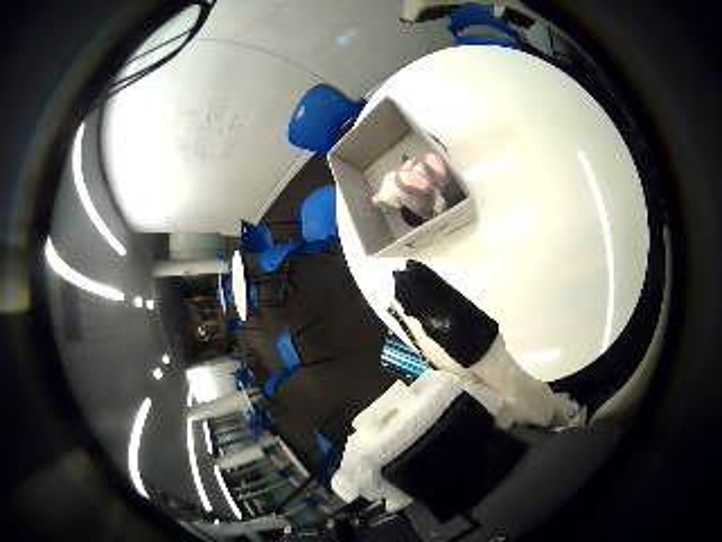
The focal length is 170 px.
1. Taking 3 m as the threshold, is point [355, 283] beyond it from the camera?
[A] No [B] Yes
A
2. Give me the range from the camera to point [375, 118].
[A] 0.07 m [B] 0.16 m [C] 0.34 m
C
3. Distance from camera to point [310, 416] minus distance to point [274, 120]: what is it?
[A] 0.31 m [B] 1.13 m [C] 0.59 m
B
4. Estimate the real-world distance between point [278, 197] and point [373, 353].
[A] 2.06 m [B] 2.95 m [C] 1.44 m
B
